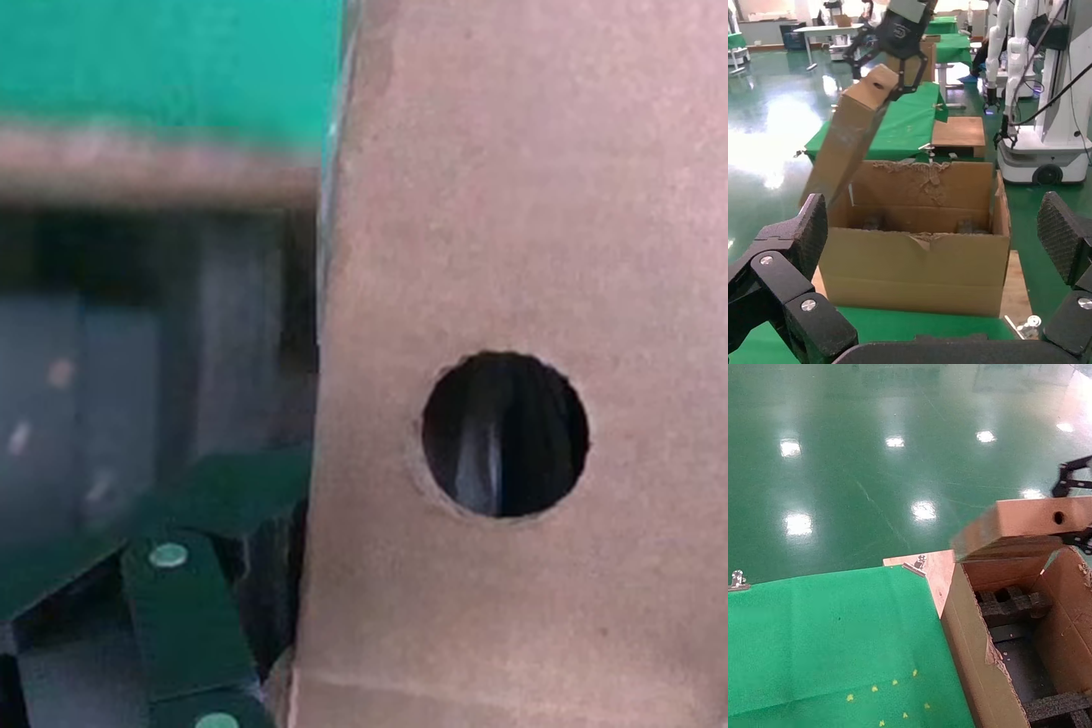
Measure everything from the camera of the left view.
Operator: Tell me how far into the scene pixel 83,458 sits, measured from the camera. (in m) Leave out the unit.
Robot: 0.622
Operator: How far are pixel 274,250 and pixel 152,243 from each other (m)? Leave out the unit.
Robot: 0.090
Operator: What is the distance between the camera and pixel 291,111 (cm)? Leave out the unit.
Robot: 60.8
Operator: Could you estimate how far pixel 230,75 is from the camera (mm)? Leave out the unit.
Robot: 592
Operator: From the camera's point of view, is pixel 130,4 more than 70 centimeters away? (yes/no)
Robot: No.
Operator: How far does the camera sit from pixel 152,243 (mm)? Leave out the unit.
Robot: 606
